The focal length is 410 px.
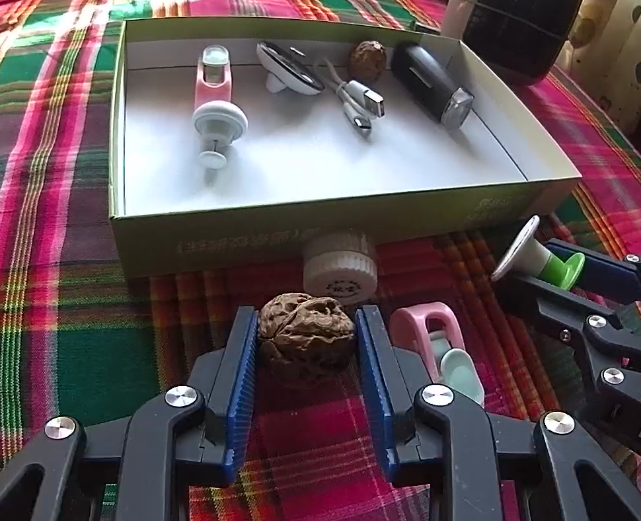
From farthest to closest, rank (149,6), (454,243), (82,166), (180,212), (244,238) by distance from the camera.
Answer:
1. (149,6)
2. (454,243)
3. (82,166)
4. (244,238)
5. (180,212)

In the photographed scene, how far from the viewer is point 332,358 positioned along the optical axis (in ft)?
0.350

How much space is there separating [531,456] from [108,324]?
133mm

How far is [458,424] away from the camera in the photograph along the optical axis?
2.82 inches

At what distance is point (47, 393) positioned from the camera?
109 millimetres

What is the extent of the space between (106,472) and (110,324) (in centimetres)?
7.5

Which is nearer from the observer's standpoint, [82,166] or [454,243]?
[82,166]

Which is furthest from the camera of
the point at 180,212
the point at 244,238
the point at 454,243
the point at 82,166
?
the point at 454,243

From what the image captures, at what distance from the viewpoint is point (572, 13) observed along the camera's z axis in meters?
0.253

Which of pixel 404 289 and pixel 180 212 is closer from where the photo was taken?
pixel 180 212

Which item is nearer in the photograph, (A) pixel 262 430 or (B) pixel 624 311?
(A) pixel 262 430

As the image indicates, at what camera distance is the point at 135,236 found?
0.391ft

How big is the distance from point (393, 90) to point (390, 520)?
9.65 inches

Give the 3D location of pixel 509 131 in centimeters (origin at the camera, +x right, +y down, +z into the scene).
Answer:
(12.7, -8.3, 24.2)

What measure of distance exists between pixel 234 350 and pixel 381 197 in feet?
0.253

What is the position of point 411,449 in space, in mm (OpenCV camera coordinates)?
(17, 36, 71)

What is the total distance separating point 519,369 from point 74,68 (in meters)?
0.290

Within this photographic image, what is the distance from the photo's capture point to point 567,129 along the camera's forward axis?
0.310 meters

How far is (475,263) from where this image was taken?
18.7 cm

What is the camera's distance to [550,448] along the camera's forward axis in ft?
0.204

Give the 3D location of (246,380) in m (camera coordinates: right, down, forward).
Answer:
(-0.017, 0.029, 0.092)

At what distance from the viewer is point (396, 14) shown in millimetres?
358

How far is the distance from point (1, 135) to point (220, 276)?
147mm
